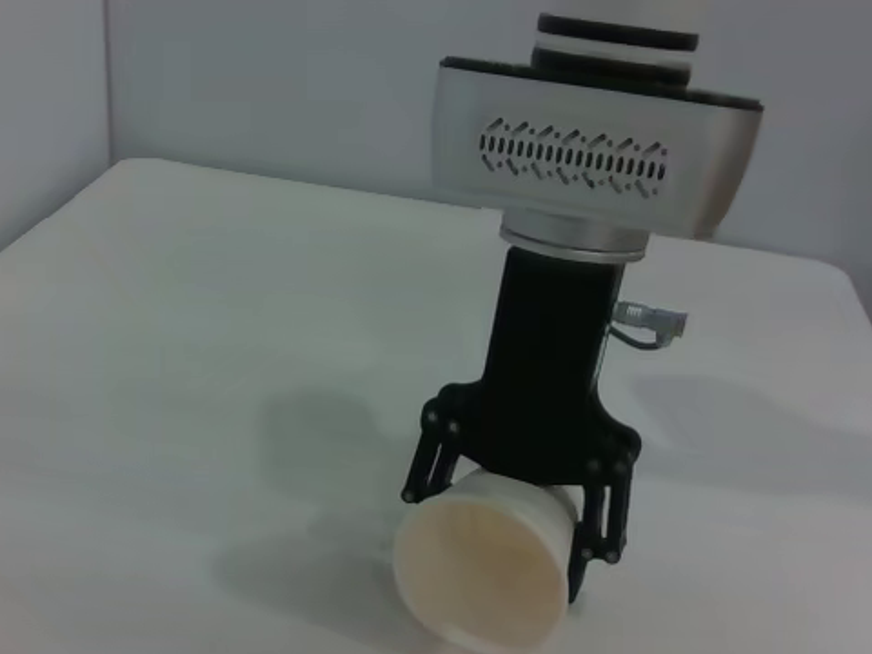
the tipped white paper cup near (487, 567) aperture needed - 7.0 cm
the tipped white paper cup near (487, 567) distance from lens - 43.3 cm
